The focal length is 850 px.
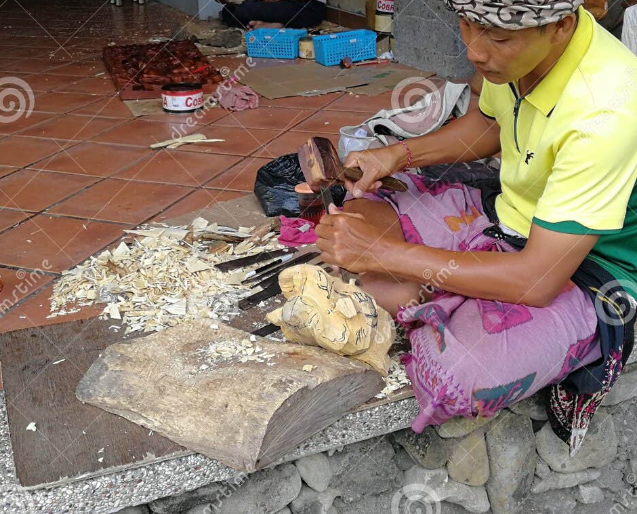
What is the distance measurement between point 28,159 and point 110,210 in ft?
3.26

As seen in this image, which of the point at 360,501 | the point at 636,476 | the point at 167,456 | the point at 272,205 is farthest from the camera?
the point at 272,205

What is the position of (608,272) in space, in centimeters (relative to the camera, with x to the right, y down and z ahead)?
(69, 4, 205)

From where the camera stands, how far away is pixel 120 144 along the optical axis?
4349 millimetres

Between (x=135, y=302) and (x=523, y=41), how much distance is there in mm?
1360

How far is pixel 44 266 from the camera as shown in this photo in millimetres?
2968

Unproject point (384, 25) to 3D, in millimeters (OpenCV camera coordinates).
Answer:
(500, -1750, 6365)

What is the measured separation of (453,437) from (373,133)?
56.4 inches

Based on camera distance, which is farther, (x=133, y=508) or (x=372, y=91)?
(x=372, y=91)

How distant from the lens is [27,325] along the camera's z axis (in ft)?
8.44

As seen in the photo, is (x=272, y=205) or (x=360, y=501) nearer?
(x=360, y=501)

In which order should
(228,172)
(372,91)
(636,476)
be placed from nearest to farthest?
(636,476) → (228,172) → (372,91)

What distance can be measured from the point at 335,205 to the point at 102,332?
75cm

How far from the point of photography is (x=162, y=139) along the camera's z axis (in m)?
4.41

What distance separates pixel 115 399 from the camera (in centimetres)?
203

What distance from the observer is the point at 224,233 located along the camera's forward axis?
303 cm

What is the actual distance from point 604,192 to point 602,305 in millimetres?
347

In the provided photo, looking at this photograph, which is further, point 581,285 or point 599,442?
point 599,442

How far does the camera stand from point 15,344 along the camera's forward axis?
2.34 metres

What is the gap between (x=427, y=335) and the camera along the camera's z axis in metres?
2.03

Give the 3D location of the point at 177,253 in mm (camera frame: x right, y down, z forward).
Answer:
(-470, -13, 2844)

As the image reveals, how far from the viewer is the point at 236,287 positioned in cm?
258

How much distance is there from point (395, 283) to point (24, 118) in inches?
134
